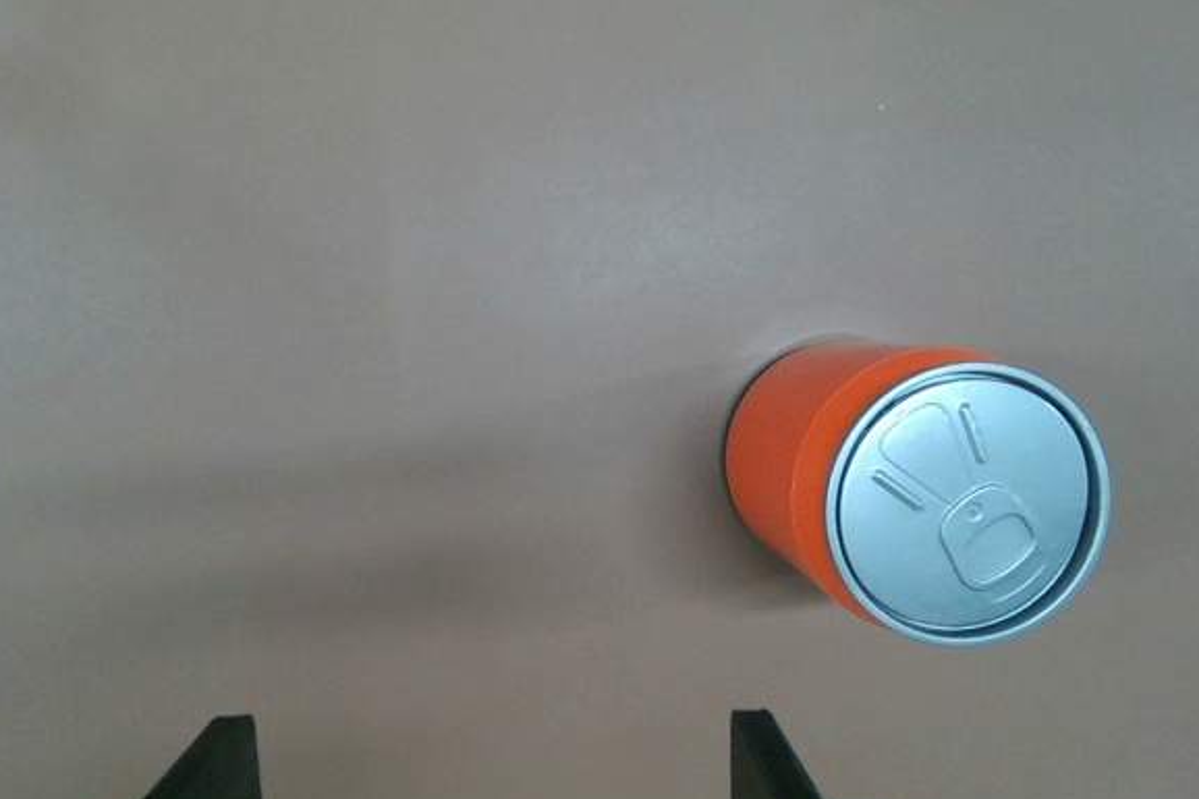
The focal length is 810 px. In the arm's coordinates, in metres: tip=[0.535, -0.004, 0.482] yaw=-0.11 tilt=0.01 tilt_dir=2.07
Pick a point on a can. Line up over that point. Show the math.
Can: pixel (924, 478)
Spot straight below the gripper: (531, 438)
Offset right in the image: about 0.226 m
Offset up in the image: about -0.003 m
Image right, in the arm's axes = (cos(yaw), sin(yaw)) = (cos(-0.11), sin(-0.11)) = (0.994, -0.110)
Image up, in the arm's axes = (-sin(yaw), cos(yaw)) = (0.110, 0.994)
Move = offset right * image right + offset up * image up = 0.226 * (0.994, -0.110) + (-0.003) * (0.110, 0.994) = (0.224, -0.028) m
New position = tip + move = (0.535, -0.004) + (0.224, -0.028) = (0.759, -0.032) m
Distance to move = sqrt(0.224^2 + (-0.028)^2) = 0.226 m
Lined up to begin with (within 0.02 m)? 0.226 >= 0.02, so no
